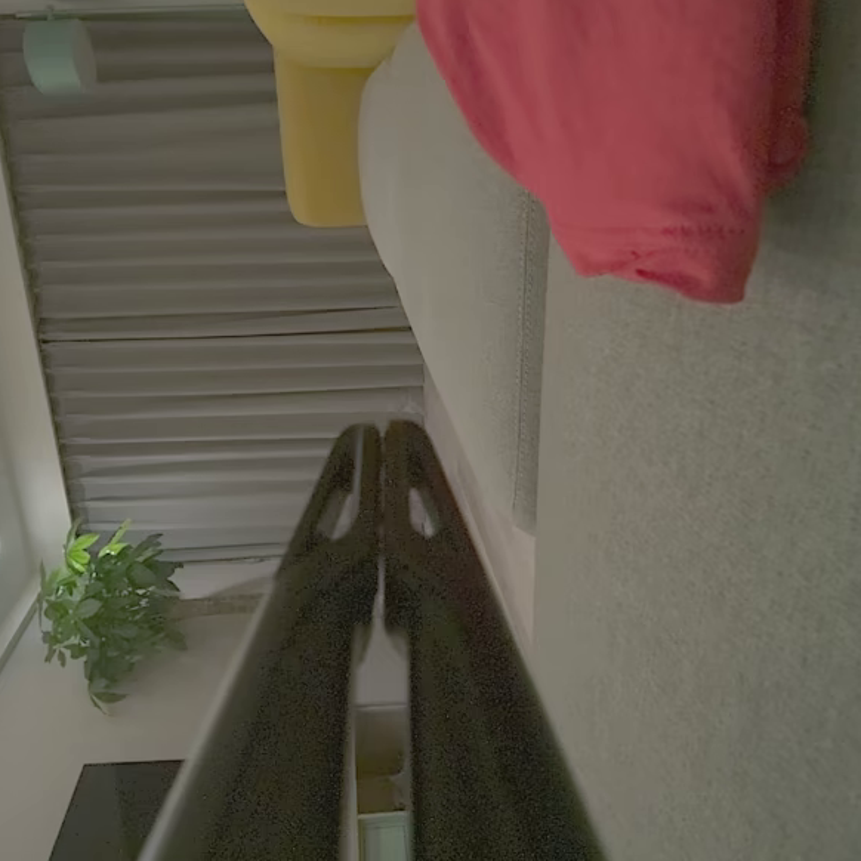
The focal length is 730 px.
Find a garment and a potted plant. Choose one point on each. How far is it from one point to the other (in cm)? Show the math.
Garment: pixel (613, 18), depth ≈ 17.8 cm
Potted plant: pixel (108, 601), depth ≈ 333.3 cm
Offset across the image ≈ 167.1 cm
Depth offset = 333.3 - 17.8 = 315.5 cm
Distance = √(offset across the image² + depth offset²) = √(167.1² + 315.5²) = 357.0 cm
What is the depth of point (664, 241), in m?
0.17
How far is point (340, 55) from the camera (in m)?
1.95
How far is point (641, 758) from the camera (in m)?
0.26
